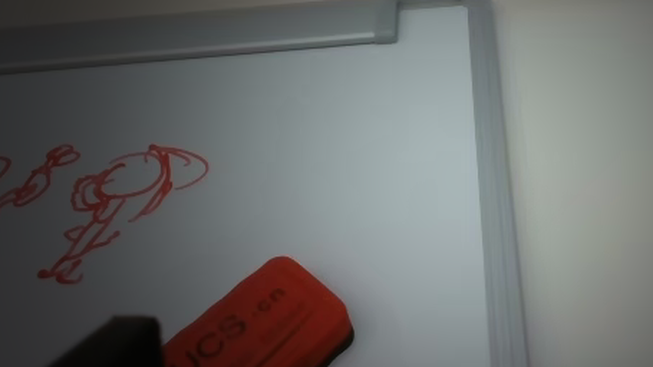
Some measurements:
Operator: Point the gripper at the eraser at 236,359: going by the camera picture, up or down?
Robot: Go down.
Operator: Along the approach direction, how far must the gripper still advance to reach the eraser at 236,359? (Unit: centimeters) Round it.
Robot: I'd say 24 cm.
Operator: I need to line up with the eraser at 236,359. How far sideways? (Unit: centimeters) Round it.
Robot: About 9 cm left.
